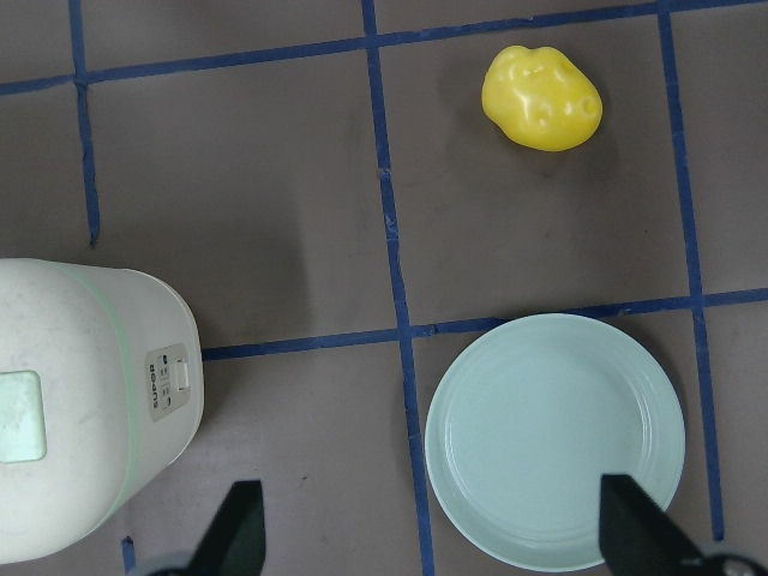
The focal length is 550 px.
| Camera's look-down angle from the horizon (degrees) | 88 |
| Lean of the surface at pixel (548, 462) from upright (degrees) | 89 |
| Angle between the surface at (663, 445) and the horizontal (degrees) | 21 |
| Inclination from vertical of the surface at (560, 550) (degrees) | 61 |
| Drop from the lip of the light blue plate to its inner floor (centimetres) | 1.4 |
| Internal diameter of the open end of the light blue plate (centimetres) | 18.9 |
